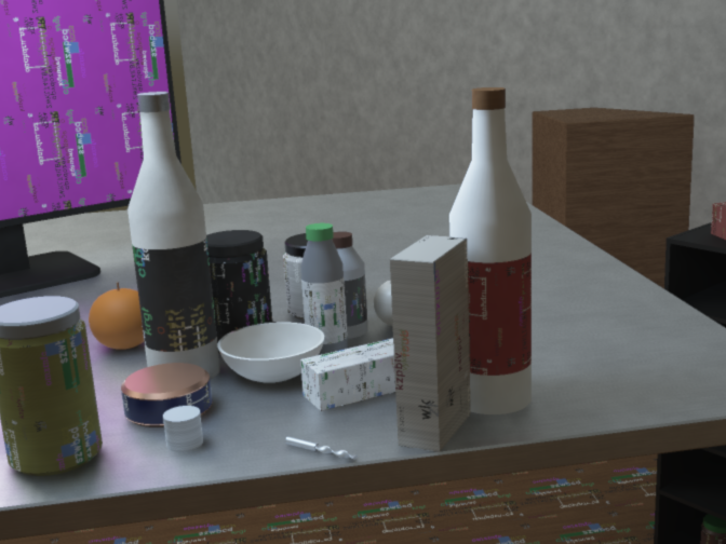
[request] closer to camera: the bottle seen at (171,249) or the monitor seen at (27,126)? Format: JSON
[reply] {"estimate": "bottle"}
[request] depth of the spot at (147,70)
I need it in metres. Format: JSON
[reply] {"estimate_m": 1.48}
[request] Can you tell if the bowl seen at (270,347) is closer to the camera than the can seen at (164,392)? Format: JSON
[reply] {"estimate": false}
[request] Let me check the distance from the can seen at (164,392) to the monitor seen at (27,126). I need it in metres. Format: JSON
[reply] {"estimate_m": 0.67}
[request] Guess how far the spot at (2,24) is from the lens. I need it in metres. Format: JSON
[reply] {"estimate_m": 1.34}
